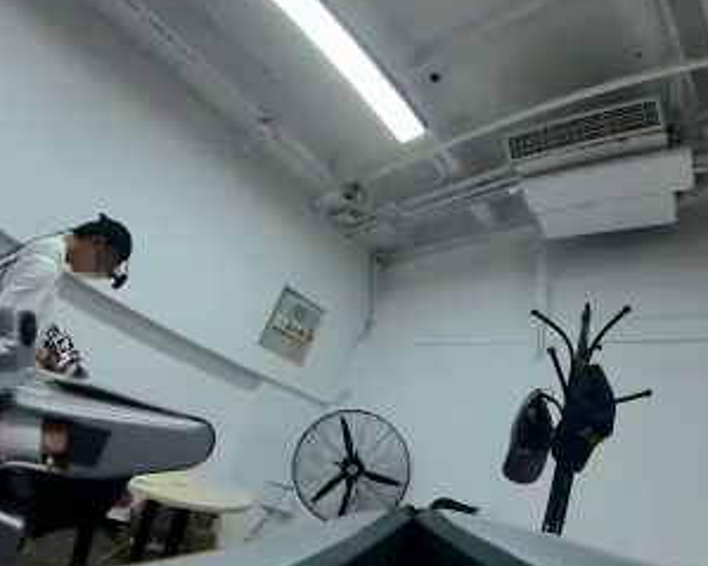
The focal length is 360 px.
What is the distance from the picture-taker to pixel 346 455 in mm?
2112

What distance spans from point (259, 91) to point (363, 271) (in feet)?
5.800

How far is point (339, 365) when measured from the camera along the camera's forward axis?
10.243 feet

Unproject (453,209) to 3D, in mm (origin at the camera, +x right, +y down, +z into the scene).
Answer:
(753, -581, 2688)

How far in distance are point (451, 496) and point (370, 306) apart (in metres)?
1.936

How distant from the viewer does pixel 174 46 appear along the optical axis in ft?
7.131

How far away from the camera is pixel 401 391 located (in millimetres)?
2557

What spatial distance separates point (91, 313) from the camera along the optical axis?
2.051m

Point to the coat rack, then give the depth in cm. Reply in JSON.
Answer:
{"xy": [560, 498], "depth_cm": 67.5}

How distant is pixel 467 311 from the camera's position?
2544 millimetres

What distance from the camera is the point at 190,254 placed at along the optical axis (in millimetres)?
2453

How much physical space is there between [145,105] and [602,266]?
3259mm

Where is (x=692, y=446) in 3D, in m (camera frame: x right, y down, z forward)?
(1.553, 0.721, 1.088)

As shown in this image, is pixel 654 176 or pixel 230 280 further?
pixel 230 280

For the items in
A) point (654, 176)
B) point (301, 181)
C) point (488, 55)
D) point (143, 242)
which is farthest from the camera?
point (301, 181)

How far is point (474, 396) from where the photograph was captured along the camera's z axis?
2111mm

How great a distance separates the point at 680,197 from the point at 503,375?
1517mm

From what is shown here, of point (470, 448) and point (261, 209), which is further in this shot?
point (261, 209)
